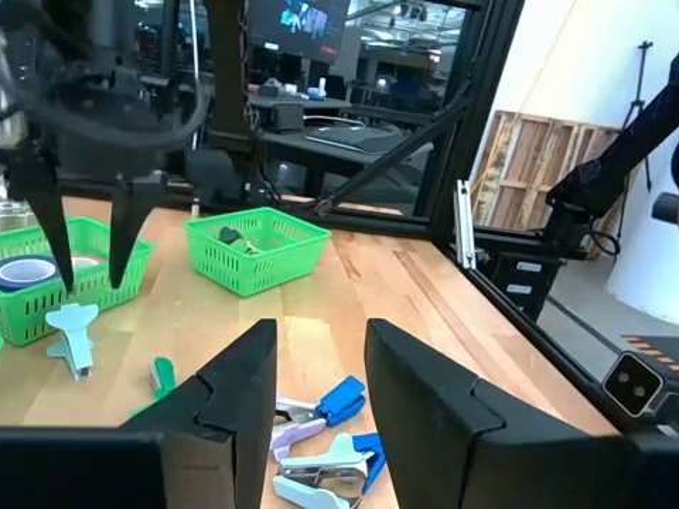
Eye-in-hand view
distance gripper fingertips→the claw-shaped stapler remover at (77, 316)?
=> approx. 32 cm
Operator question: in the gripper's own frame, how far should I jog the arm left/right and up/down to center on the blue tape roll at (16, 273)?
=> 24 cm left; 9 cm down
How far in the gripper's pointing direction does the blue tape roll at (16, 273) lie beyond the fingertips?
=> approx. 27 cm
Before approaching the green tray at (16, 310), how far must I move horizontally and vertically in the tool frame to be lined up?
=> 22 cm left; 10 cm down
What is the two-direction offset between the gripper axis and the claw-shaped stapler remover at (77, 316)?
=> 17 cm left; 12 cm down
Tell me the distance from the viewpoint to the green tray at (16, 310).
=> approx. 36 cm
